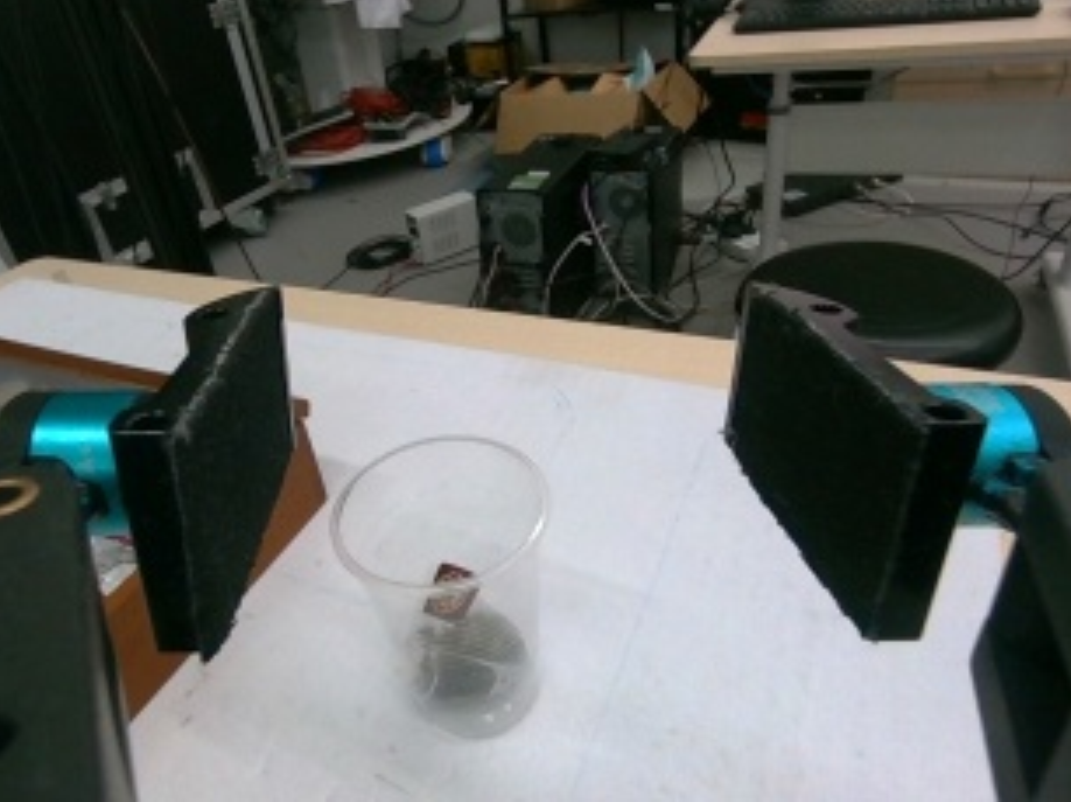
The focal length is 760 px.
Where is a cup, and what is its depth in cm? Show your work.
Pixel: (442, 506)
Opposite edges: (441, 439), (441, 726)
Size in pixels = 726 − 439 = 287 px
Real size ≈ 10.1 cm
Distance from the camera = focal length × real size / size in pixels = 760 × 10.1 / 287 = 26.7 cm
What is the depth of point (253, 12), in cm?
266.6
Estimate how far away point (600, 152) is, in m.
1.769
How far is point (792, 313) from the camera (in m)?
0.094
